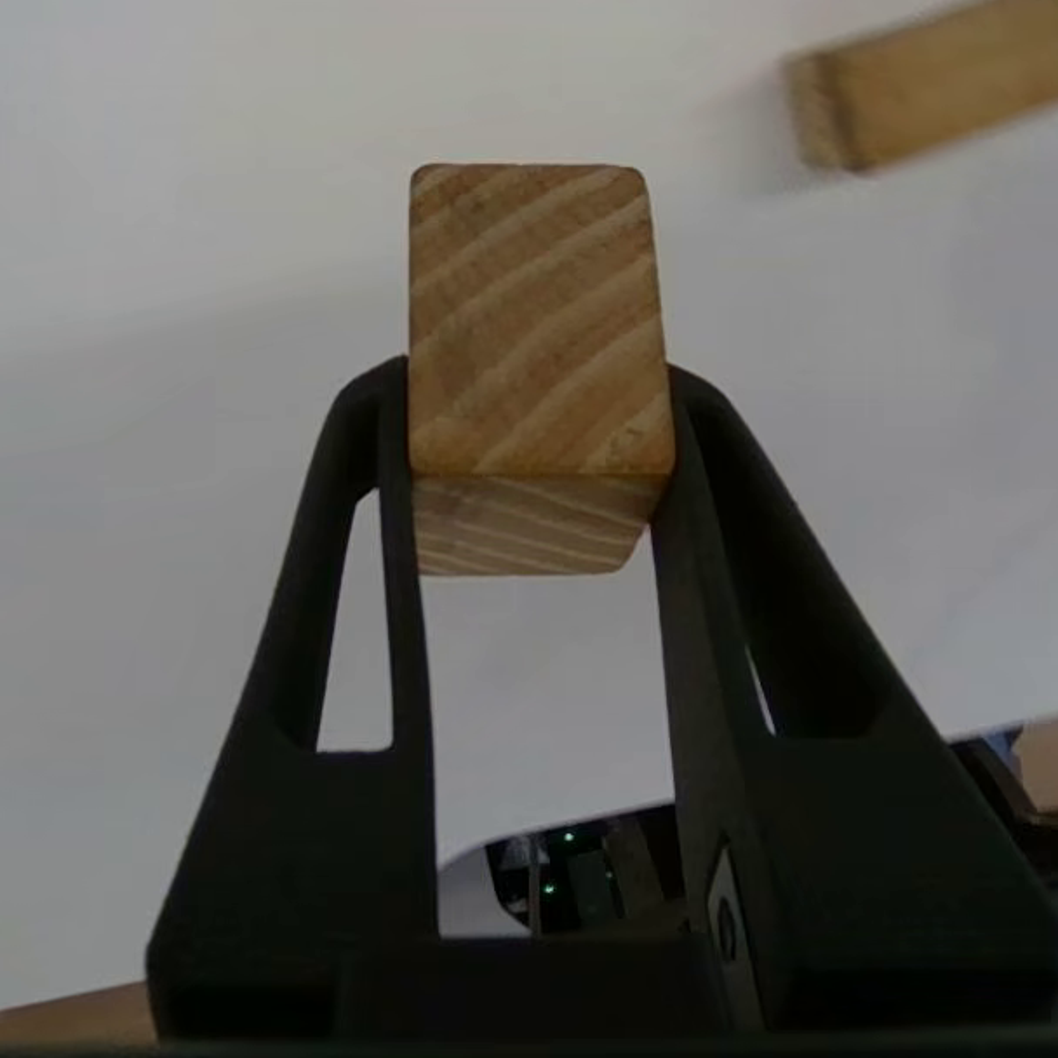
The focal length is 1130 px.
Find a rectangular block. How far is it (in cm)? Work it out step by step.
Location: (898, 89)
Opposite edges: (926, 16), (966, 135)
Apparent size = √((966 - 926)² + (135 - 16)²) = 126 px
Actual size ≈ 2.9 cm
Distance = focal length × actual size / apparent size = 1130 × 2.9 / 126 = 26.0 cm
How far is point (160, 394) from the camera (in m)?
0.309
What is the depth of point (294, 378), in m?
0.311
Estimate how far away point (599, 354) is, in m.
0.108
